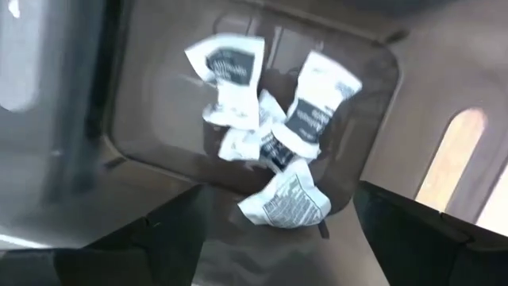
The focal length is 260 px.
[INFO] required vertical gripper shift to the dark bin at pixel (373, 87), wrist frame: 0.04 m up
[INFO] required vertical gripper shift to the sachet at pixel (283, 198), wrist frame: 0.02 m down
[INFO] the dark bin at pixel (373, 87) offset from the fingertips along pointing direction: 0.06 m
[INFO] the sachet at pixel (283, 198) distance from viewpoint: 0.15 m
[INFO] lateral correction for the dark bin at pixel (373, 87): right
